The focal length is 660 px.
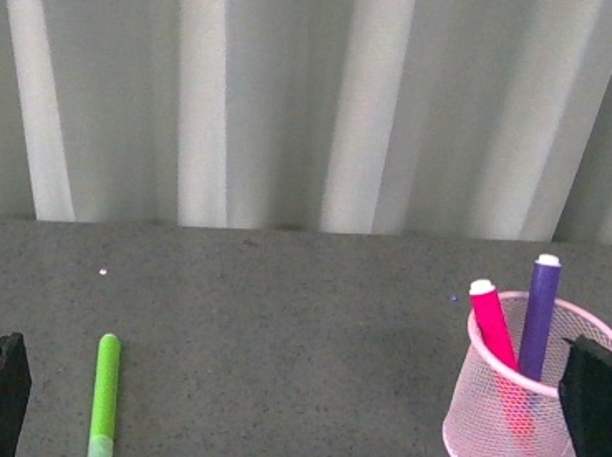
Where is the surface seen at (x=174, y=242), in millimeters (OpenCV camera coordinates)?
(-127, 14, 631)

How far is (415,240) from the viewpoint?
0.679 m

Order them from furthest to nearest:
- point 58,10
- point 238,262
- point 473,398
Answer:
point 238,262
point 58,10
point 473,398

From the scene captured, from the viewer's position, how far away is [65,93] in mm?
560

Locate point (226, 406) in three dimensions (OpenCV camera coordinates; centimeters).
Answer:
(-5.6, 12.4, 45.8)

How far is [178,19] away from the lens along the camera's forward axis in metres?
0.565

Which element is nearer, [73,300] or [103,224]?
[73,300]

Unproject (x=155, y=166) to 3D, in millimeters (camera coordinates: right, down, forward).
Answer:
(-155, -64, 668)

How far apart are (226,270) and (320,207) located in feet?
0.457

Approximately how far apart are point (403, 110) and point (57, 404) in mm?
385

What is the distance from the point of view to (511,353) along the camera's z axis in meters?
0.407

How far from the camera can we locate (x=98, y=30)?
560mm

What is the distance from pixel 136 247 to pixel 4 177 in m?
0.175

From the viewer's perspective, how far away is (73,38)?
1.784 ft

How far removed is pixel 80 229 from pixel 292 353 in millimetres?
261

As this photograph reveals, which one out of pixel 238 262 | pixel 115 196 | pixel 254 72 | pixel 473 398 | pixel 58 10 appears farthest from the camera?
pixel 115 196

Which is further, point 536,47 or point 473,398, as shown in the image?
point 536,47

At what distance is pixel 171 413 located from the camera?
44.6 cm

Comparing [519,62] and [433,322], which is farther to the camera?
[519,62]

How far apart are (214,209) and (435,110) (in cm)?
22.9

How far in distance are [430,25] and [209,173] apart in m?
0.234

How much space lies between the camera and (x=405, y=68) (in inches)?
23.00

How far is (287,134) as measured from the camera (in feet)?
2.088
